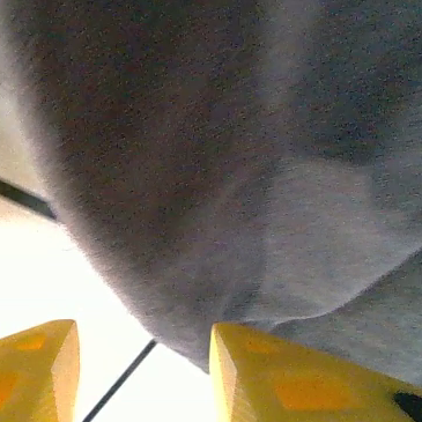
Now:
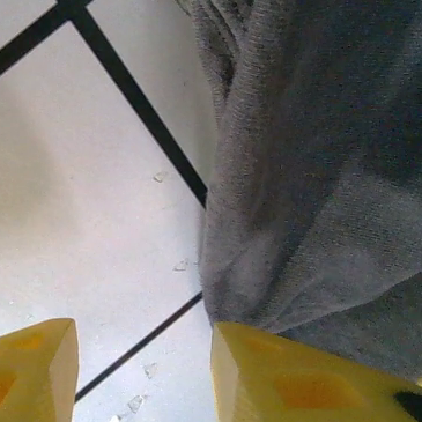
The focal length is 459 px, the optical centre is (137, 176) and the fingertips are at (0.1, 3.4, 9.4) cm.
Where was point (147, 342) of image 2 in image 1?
[122, 383]
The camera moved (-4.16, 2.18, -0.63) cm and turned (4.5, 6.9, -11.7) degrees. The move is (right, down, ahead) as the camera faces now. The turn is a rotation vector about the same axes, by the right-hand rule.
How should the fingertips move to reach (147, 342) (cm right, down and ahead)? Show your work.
Same point in image 1: (122, 383)
Lens distortion: small
Without the rotation = (122, 383) rotated by (-4.5, -6.9, 11.7) degrees = (17, 418)
Shift in x = 17 - 147 = -130 px
Pixels from centre = 17 - 137 = -120 px
Depth = (focal length * move right - pixels from centre * move ahead) / shift = (459 * (-4.16) - (-120) * (-0.63)) / (-130) = (-1909.44 - 75.6) / (-130) = -1985.04 / (-130) = 15.3 cm
Right of the camera = (x - centre x) * depth / focal length = (147 - 137) * 15.3 / 459 = 0.3 cm
Down from the camera = (y - centre y) * depth / focal length = (342 - 176) * 15.3 / 459 = 5.5 cm
Offset = (right, down, depth) - fingertips = (0.3, 5.5, 15.3) - (0.1, 3.4, 9.4) = (0.2, 2.1, 5.9) cm
Is that point where the fingertips would close? no
